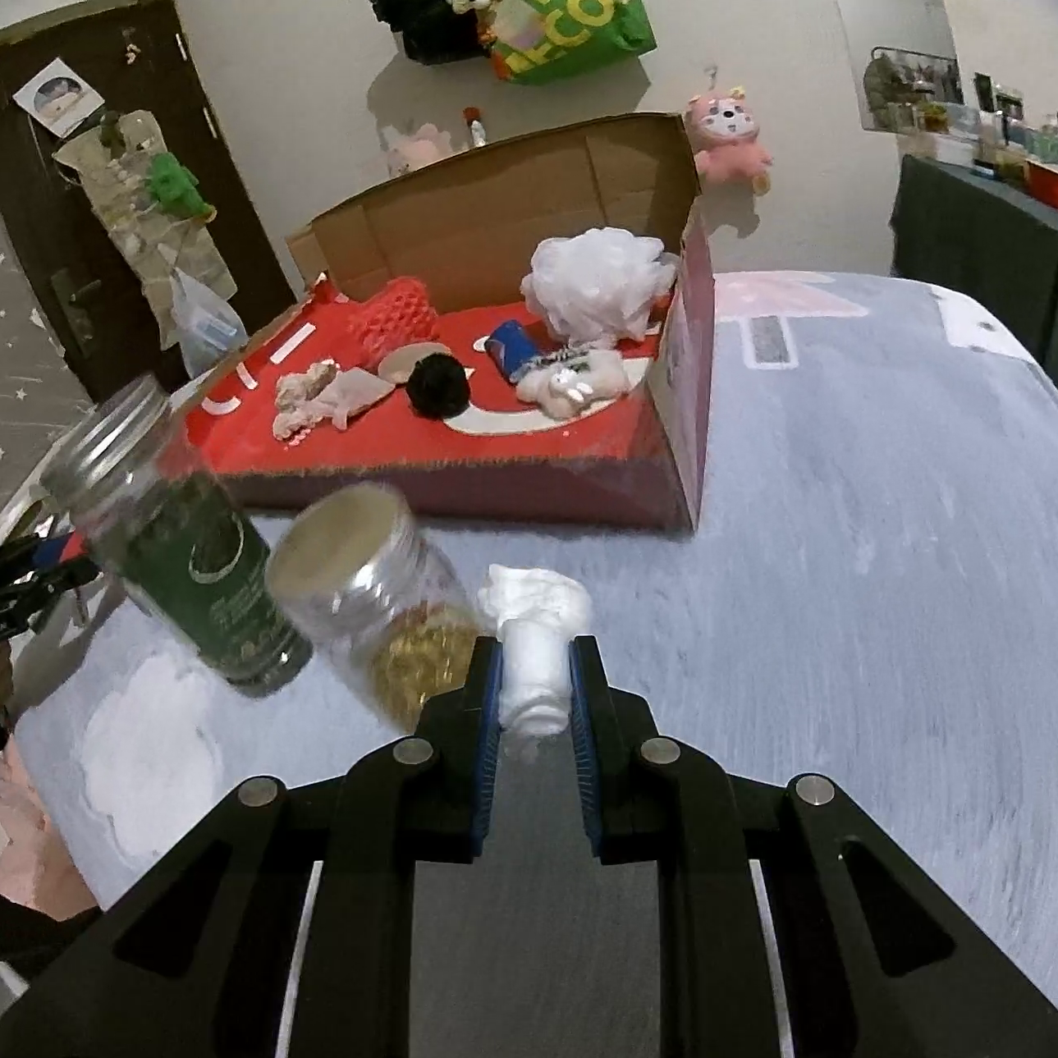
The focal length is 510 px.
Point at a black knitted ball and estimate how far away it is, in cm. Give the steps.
Position in the image: (437, 387)
Edges: (429, 355), (445, 417)
Apparent span = sqrt((445 - 429)^2 + (417 - 355)^2) = 64 px
Physical span ≈ 3.6 cm
Depth = focal length * physical span / apparent span = 510 * 3.6 / 64 = 28.7 cm
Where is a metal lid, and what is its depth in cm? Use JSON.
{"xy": [122, 423], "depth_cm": 11.5}
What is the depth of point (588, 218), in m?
0.331
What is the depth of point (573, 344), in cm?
29.6
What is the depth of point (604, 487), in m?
0.169
